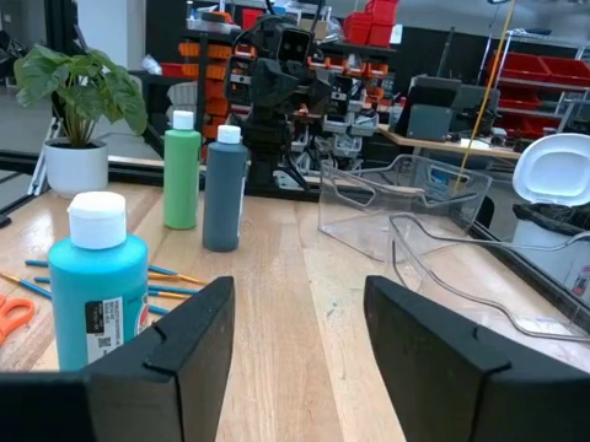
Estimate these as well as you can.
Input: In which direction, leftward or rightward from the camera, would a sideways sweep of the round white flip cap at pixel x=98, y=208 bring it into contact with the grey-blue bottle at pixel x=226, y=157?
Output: rightward
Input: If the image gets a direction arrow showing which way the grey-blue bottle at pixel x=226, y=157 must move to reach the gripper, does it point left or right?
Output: right
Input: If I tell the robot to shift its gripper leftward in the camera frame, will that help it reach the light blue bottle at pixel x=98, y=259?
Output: yes
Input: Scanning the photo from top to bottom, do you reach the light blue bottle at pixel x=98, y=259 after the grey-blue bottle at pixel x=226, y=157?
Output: yes
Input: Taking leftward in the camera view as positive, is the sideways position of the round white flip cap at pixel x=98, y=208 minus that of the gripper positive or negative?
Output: positive
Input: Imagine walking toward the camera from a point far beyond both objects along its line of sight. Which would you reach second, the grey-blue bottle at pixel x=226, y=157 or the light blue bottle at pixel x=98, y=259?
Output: the light blue bottle
